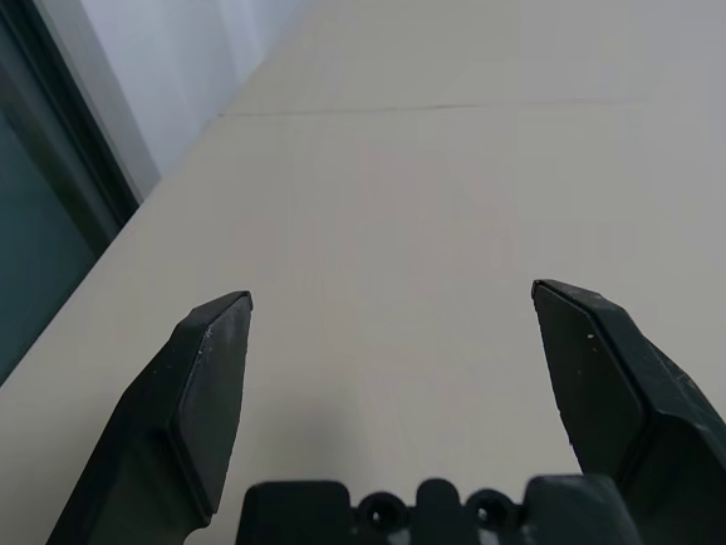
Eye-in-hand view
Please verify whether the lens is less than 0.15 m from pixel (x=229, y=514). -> No.
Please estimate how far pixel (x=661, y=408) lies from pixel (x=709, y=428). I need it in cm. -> 0.6 cm.
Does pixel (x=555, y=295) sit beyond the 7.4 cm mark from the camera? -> Yes.
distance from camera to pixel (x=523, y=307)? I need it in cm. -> 26.6 cm.
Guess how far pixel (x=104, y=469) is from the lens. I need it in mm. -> 69 mm.
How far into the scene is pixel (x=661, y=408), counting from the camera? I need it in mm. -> 75 mm.
